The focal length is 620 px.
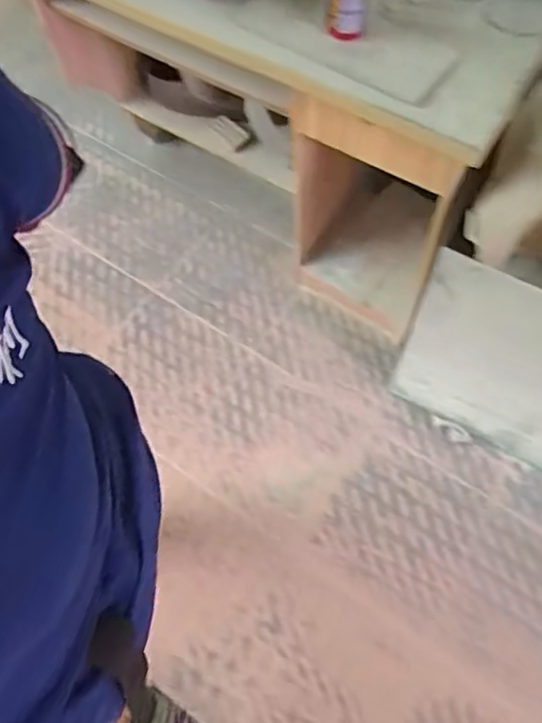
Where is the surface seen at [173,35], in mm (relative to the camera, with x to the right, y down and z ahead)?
(-171, -568, 1006)

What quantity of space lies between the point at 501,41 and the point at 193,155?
1071 millimetres

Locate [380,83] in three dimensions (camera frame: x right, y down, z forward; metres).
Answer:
(0.170, -0.429, 0.886)

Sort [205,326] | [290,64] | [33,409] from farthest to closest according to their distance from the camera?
[205,326] > [290,64] > [33,409]

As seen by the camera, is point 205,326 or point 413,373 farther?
point 205,326

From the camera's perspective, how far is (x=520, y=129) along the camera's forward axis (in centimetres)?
90.0

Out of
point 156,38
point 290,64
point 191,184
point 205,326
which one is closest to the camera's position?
point 290,64

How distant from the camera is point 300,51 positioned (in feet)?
3.12

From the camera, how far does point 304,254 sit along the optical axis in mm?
1633

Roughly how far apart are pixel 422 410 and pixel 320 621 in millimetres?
477

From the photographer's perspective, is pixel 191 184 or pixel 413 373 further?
pixel 191 184

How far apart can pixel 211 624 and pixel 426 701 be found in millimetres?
414

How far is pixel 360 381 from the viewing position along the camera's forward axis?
4.840 ft

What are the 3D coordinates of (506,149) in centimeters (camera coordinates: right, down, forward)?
(37.7, -33.8, 92.0)

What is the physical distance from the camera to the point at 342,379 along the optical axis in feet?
4.83

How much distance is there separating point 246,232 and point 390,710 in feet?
3.67

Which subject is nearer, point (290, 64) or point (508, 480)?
point (290, 64)

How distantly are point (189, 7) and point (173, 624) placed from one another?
1.14 metres

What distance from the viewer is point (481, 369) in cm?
120.4

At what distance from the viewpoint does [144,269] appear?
166.2cm

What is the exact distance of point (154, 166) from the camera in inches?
71.34

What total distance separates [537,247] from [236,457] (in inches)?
30.30

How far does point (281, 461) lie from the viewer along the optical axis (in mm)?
1401
